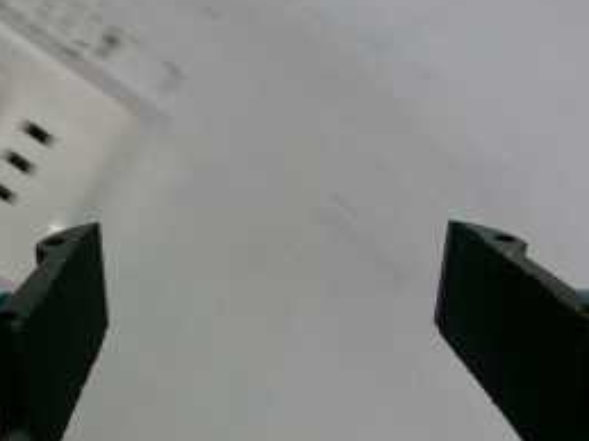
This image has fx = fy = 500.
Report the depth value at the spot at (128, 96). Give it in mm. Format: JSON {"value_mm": 216}
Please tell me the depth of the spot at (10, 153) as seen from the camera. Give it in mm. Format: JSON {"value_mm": 182}
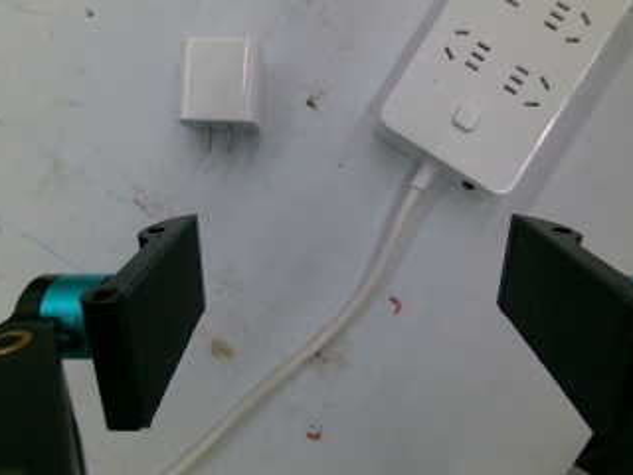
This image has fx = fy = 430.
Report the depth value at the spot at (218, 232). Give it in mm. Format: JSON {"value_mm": 276}
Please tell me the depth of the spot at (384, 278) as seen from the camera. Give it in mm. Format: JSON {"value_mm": 273}
